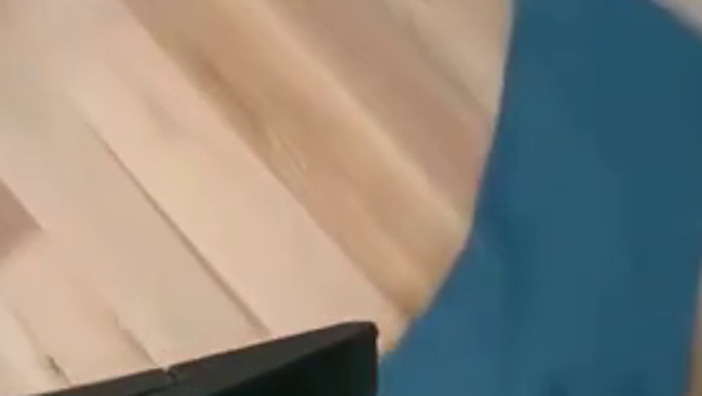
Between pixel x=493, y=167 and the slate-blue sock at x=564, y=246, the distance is 4 cm.
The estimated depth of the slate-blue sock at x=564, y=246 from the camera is 30 cm.
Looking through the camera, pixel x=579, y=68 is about 31 cm away.
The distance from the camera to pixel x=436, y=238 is 32 cm.
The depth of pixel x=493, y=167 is 31 cm.
